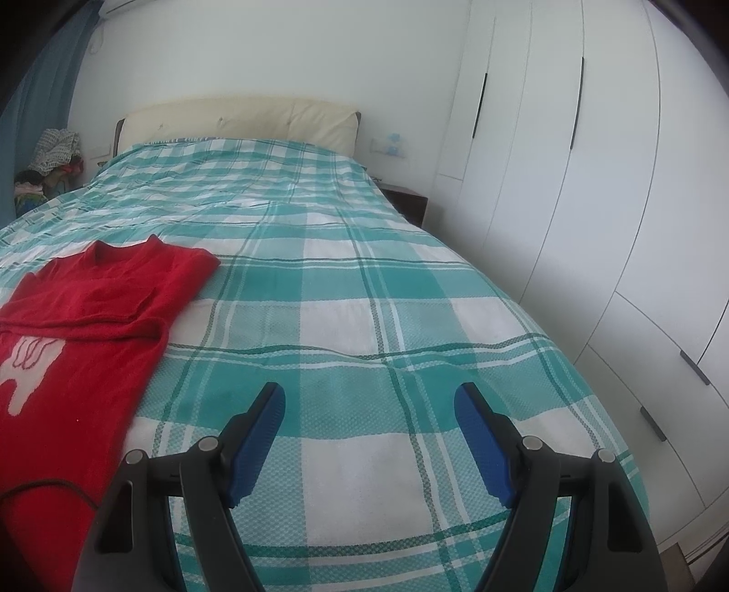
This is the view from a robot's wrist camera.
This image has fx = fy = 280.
Out of pixel (158, 188) and pixel (224, 104), which one is the farther away?
=> pixel (224, 104)
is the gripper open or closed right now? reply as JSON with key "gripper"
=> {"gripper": "open"}
i need the depth for pixel (166, 141)
=> 1036 mm
How far is pixel (269, 537) from me, looking through this camera?
=> 98 mm
For this image, determine the depth of pixel (493, 258).
=> 1240 mm
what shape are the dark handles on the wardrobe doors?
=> long thin strips
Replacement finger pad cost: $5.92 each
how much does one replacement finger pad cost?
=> One replacement finger pad costs $5.92.
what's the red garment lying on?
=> on the bed
